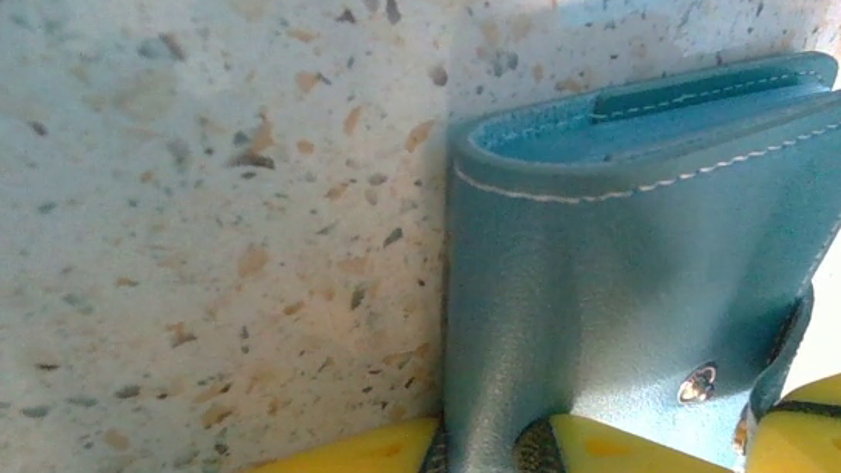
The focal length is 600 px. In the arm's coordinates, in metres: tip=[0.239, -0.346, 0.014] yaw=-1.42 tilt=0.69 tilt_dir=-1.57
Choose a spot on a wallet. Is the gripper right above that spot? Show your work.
Wallet: pixel (642, 229)
Where the gripper would land: (490, 442)
Error right in the image ~ 0.013 m
Error up in the image ~ 0.040 m
Image right, in the arm's axes = (cos(yaw), sin(yaw)) = (cos(-1.42), sin(-1.42)) = (0.150, -0.989)
Image up, in the arm's axes = (-sin(yaw), cos(yaw)) = (0.989, 0.150)
Move = error right * image right + error up * image up = 0.013 * (0.150, -0.989) + 0.040 * (0.989, 0.150) = (0.042, -0.007) m
New position = tip + move = (0.239, -0.346) + (0.042, -0.007) = (0.281, -0.353) m
Length of the move = sqrt(0.042**2 + (-0.007)**2) = 0.043 m
Lined up (within 0.02 m)? 0.043 >= 0.02, so no
